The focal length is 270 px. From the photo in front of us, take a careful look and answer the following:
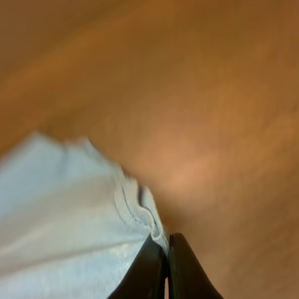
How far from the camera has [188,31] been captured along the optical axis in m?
0.536

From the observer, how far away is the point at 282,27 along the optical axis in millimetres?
494

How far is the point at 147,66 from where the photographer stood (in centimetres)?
53.5

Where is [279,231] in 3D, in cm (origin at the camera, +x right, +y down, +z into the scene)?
(20.5, 12.8, 41.0)

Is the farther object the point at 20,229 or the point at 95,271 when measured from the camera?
the point at 20,229

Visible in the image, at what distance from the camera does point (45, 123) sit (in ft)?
1.813

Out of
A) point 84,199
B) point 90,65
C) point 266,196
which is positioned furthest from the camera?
point 90,65

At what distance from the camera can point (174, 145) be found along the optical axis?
48.3cm

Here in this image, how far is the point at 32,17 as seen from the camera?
50.8 cm

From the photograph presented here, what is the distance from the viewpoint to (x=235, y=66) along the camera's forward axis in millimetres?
495

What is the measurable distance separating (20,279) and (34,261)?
1.46 inches

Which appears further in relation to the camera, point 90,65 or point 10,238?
point 90,65

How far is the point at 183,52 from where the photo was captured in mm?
526

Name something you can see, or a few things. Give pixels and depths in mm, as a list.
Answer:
- T-shirt [69,241]: 465 mm

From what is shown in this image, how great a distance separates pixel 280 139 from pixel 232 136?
79 mm

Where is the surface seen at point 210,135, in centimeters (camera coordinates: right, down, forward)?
(10.9, -2.4, 47.3)

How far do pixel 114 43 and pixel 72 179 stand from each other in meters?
0.290

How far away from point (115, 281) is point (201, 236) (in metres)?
0.155
